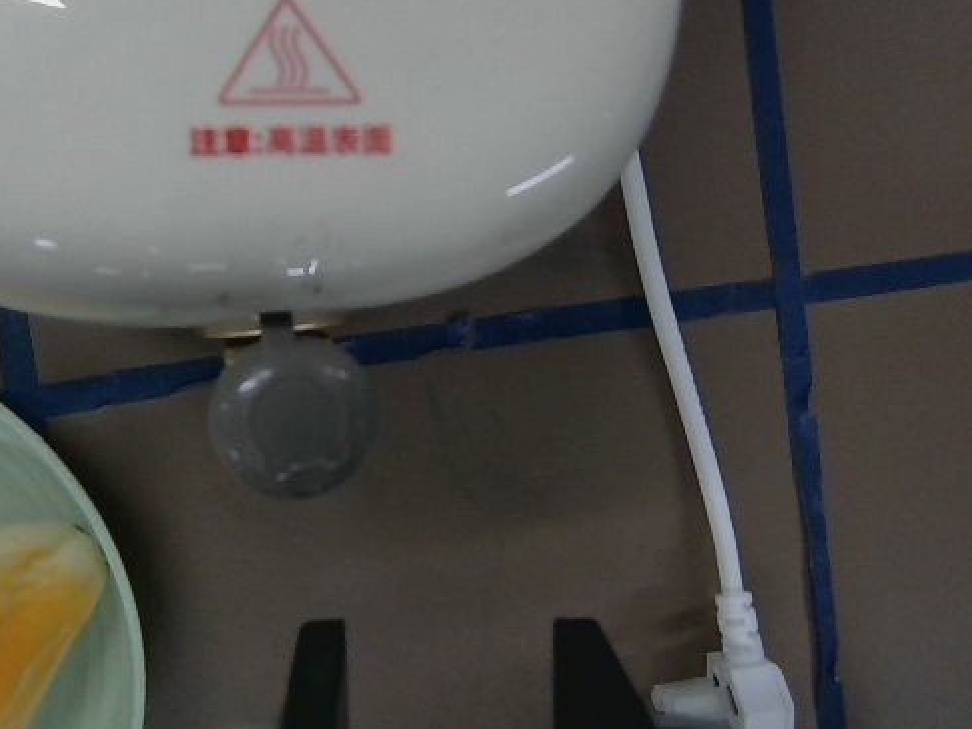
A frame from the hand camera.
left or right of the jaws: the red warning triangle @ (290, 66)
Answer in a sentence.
Relative to the gripper, the red warning triangle @ (290, 66) is on the left.
